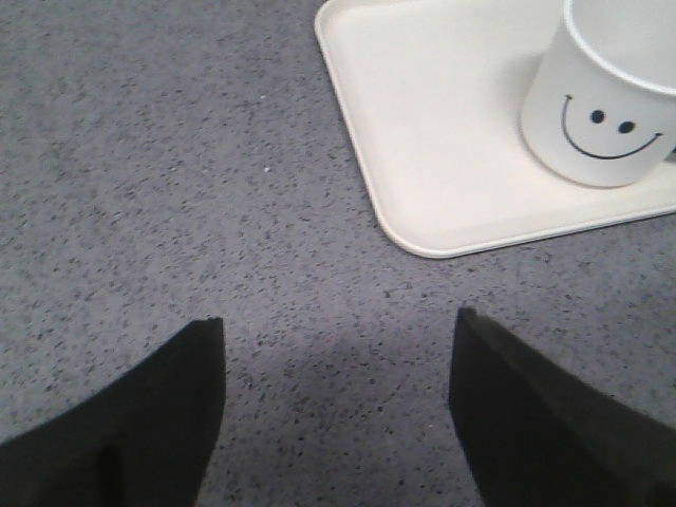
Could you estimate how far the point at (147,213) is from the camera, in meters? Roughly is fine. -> 0.30
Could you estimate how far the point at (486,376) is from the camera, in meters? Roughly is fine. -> 0.10
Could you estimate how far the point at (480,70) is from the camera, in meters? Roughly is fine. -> 0.36
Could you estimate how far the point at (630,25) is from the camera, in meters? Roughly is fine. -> 0.29
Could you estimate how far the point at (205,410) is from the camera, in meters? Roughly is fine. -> 0.10
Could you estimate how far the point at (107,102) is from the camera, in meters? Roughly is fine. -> 0.34
